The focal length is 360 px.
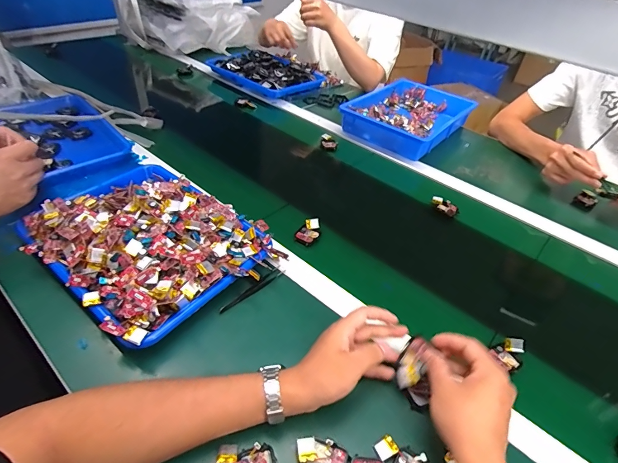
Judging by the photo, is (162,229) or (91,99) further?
(91,99)

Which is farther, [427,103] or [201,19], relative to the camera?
[201,19]

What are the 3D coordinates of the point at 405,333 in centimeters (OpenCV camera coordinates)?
(11.7, 12.4, 43.9)

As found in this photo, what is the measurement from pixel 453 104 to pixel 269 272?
804 mm

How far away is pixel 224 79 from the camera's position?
110.9 centimetres

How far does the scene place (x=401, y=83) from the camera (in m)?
1.059

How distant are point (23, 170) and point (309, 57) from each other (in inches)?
39.99

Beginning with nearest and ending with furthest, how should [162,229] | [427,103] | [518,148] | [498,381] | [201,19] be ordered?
1. [498,381]
2. [162,229]
3. [518,148]
4. [427,103]
5. [201,19]

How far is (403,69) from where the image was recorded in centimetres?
227.4

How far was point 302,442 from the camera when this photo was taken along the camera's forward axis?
1.214 ft

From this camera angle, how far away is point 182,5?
1.097 meters

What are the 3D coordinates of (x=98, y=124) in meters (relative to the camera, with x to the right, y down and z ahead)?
(-0.475, -0.242, 0.811)

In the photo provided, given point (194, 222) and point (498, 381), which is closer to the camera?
point (498, 381)

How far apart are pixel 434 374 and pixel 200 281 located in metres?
0.307

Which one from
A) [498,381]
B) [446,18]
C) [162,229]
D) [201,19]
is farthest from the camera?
[201,19]

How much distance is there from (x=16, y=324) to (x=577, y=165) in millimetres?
1112

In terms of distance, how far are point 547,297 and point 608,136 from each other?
45.7 centimetres

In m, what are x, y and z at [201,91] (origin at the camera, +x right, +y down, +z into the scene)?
(-0.392, -0.512, 1.312)

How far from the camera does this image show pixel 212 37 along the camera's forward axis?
122.2 centimetres

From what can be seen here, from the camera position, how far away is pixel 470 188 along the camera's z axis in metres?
0.789

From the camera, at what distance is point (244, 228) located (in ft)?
1.883

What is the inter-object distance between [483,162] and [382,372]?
0.696 metres

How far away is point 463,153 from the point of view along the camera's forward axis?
0.979 metres
